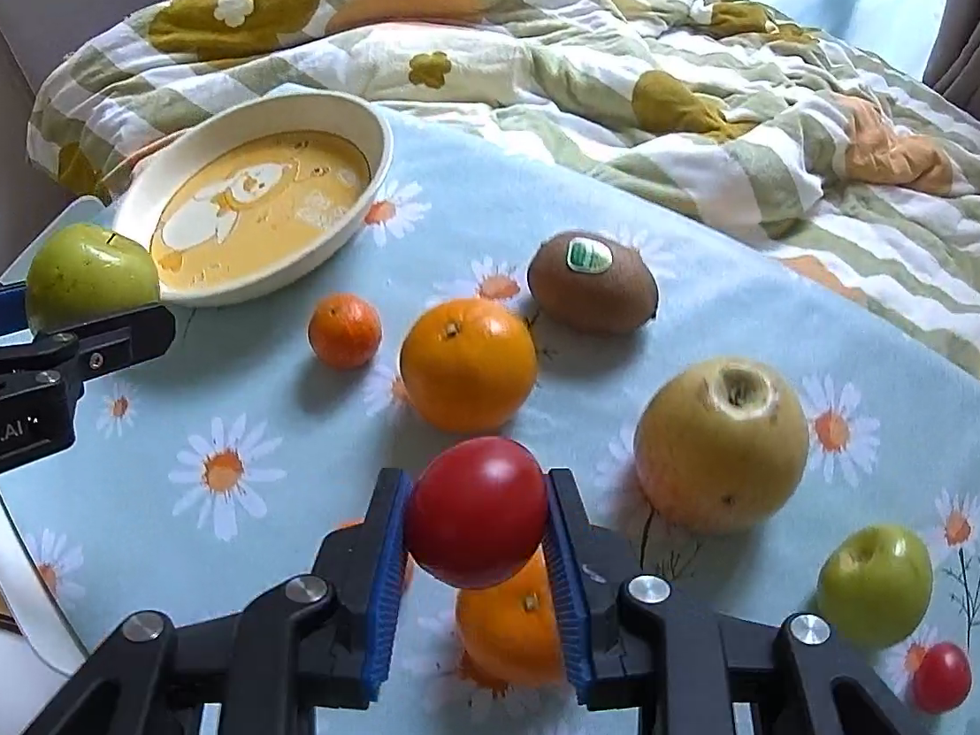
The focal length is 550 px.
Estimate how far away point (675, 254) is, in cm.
29.5
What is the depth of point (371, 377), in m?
0.267
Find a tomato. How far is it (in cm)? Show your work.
Location: (477, 514)
Opposite edges: (407, 512), (547, 512)
Apparent size = 547 - 407 = 140 px
True size ≈ 2.8 cm
Depth = focal length × true size / apparent size = 550 × 2.8 / 140 = 11.0 cm
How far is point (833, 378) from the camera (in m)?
0.242
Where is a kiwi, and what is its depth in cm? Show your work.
Location: (590, 283)
Opposite edges: (532, 259), (656, 309)
Apparent size = √((656 - 532)² + (309 - 259)²) = 134 px
True size ≈ 6.5 cm
Depth = focal length × true size / apparent size = 550 × 6.5 / 134 = 26.7 cm
